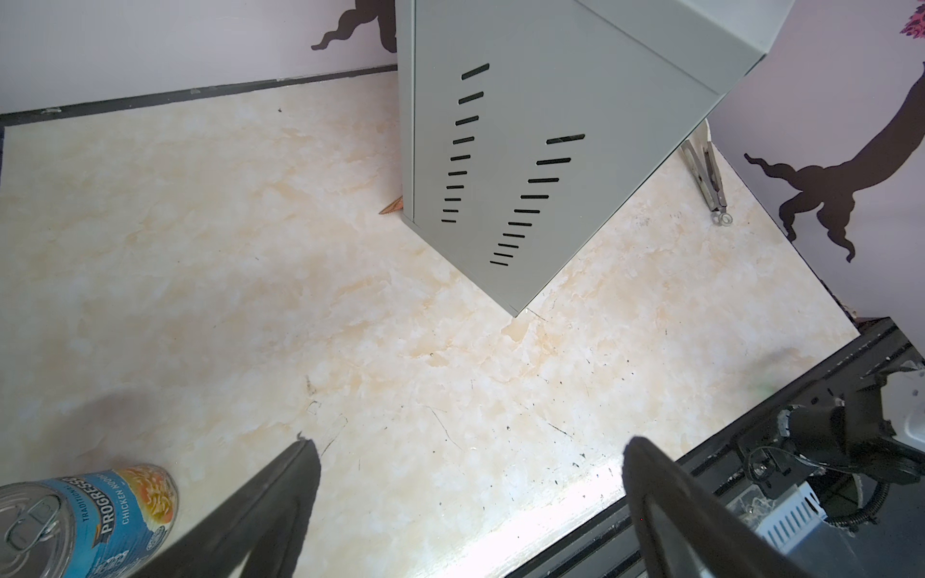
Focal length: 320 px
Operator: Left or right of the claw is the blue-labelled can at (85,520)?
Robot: Left.
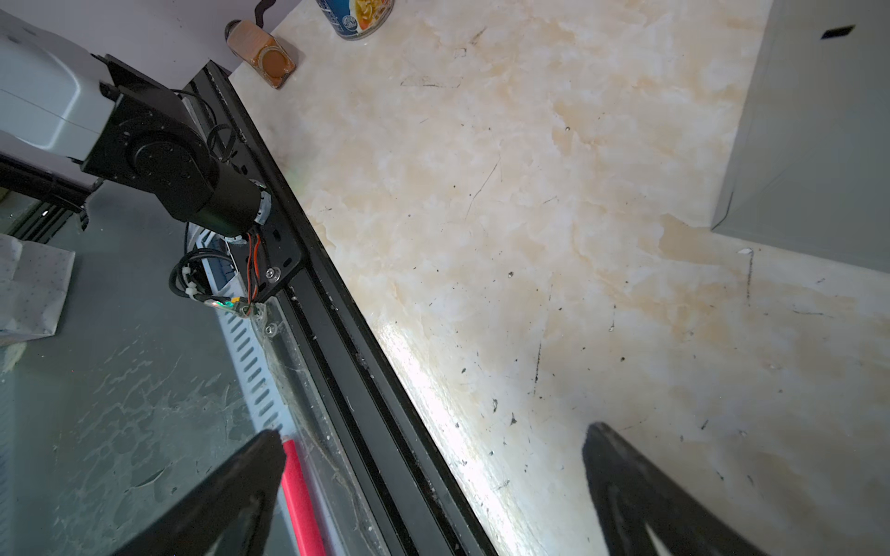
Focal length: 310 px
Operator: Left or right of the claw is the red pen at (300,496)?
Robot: Left.
